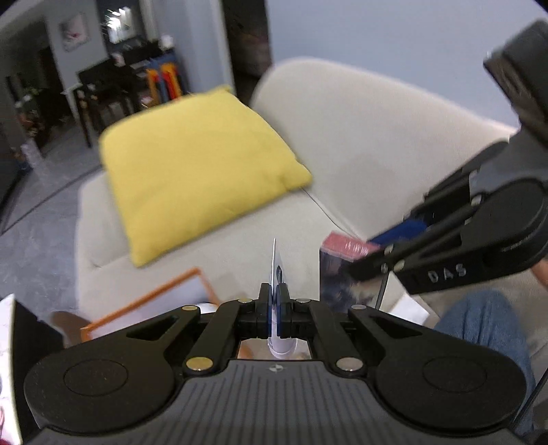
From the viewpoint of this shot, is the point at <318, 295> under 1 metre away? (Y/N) Y
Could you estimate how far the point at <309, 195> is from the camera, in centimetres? ~62.3 centimetres
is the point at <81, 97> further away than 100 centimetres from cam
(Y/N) Y
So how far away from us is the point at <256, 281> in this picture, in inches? ~17.8 inches
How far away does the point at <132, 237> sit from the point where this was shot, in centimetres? ~47.4 centimetres
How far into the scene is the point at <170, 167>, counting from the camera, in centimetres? ~50.4 centimetres
